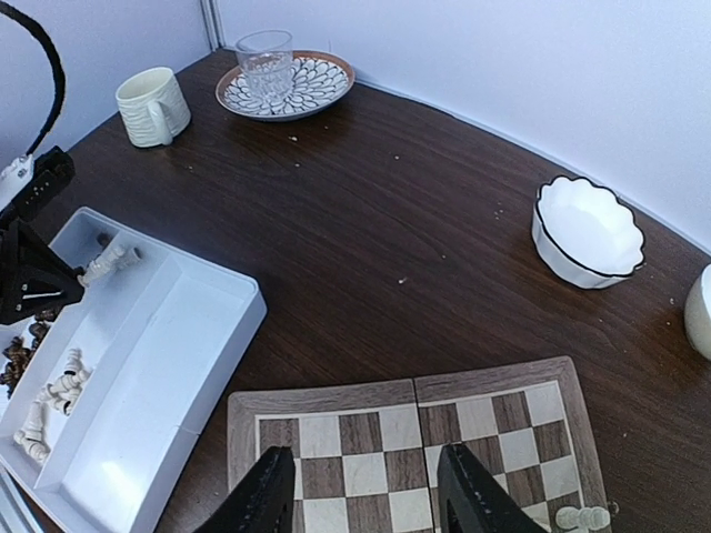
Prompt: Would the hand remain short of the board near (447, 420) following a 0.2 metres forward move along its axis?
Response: no

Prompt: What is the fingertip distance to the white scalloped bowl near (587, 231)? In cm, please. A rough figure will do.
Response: 41 centimetres

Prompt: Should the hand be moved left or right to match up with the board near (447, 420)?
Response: right

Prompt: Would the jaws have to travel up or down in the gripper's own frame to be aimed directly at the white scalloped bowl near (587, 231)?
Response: down

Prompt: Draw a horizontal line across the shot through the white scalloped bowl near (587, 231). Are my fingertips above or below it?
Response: below

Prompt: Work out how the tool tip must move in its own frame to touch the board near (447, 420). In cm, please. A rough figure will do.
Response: 6 centimetres to the right / 12 centimetres down / 13 centimetres forward

